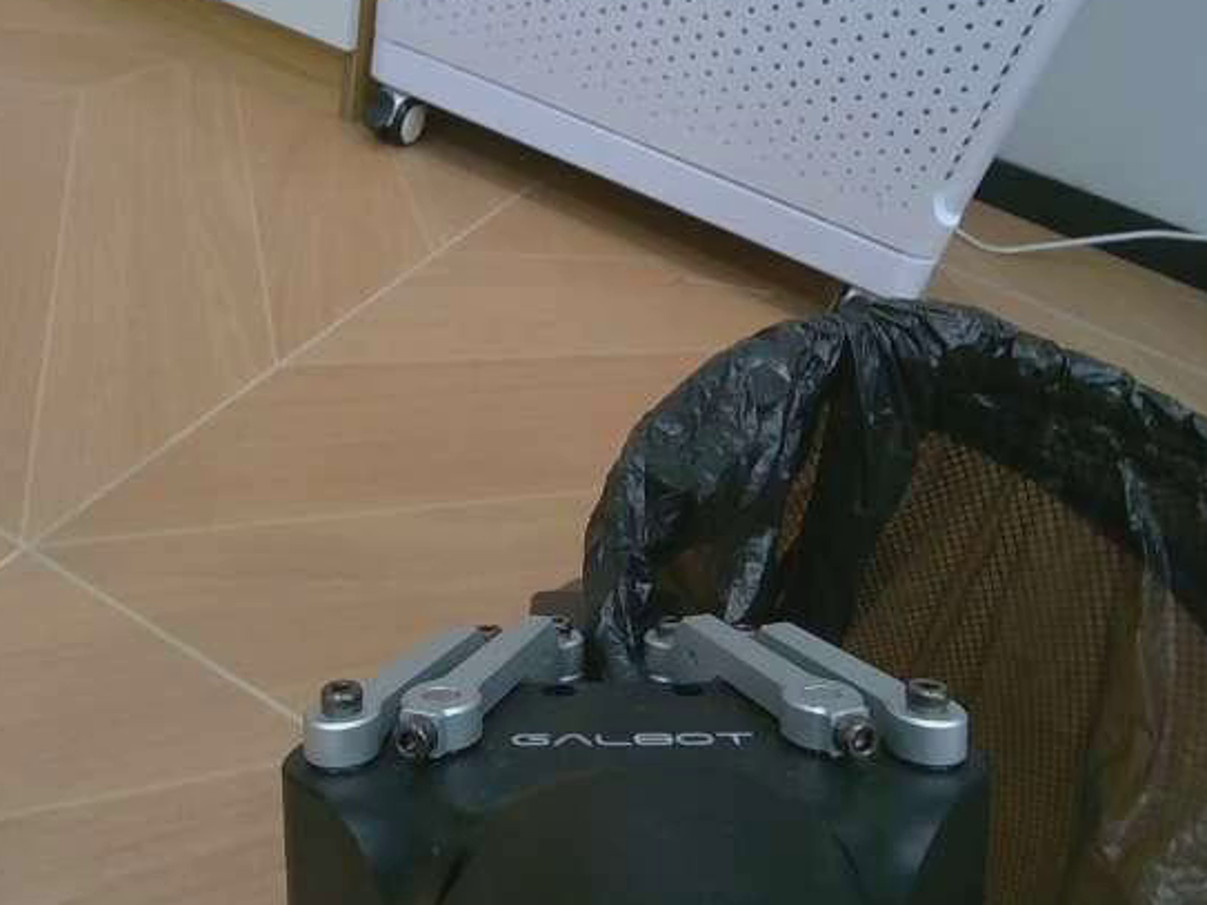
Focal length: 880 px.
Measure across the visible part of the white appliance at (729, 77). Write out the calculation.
Real size ≈ 56.5 cm
Endpoints: (376, 77), (1032, 77)
Size in the image = 1032 − 376 = 656 px
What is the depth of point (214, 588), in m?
0.455
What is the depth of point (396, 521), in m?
0.517
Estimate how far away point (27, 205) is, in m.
0.670
